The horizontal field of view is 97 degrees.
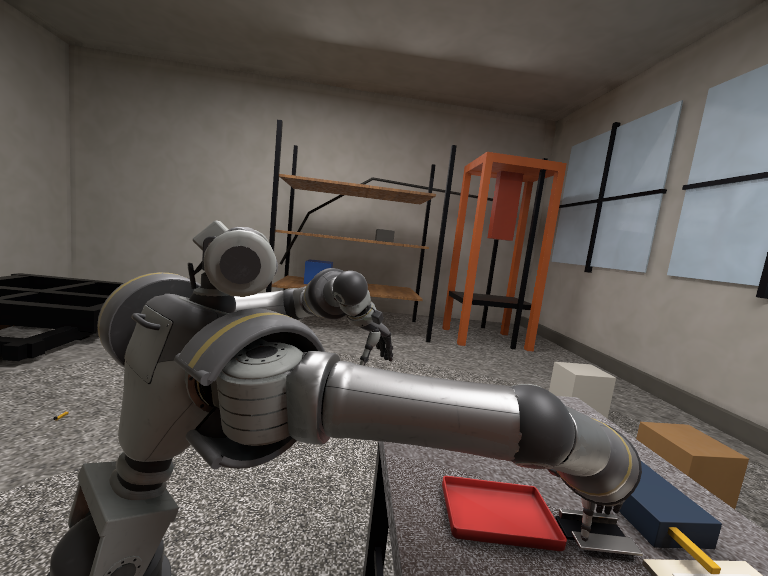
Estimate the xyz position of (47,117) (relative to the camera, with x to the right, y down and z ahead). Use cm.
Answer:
(-532.0, -269.6, 536.1)

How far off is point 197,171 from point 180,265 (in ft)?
5.680

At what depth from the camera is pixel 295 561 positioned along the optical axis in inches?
56.28

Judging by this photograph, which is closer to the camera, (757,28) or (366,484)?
(366,484)

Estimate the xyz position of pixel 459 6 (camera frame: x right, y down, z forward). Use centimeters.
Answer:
(82.8, -308.7, 371.8)

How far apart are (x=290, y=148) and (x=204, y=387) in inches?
253.23

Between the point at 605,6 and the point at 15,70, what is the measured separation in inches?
299.98

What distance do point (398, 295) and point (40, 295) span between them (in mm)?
4297

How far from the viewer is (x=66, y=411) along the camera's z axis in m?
2.293

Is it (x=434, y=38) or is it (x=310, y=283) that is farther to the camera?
(x=434, y=38)

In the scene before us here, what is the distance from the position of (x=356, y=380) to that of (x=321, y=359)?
0.050 metres

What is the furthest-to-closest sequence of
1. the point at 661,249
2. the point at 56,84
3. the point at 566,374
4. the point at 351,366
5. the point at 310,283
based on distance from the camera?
the point at 56,84 → the point at 661,249 → the point at 566,374 → the point at 310,283 → the point at 351,366

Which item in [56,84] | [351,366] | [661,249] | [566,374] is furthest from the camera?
[56,84]

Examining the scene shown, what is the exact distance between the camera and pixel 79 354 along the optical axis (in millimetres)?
3205

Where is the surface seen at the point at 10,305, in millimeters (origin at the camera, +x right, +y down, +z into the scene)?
(-3671, 172, 3333)

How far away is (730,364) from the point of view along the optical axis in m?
3.182

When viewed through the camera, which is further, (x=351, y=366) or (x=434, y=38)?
(x=434, y=38)

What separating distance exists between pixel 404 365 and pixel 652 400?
2697 millimetres

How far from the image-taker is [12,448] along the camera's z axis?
6.221 ft

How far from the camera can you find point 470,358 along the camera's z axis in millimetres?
4402

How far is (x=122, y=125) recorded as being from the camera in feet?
19.183

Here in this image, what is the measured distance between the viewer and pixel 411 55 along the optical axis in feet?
15.706

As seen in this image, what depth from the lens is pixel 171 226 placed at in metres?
6.151
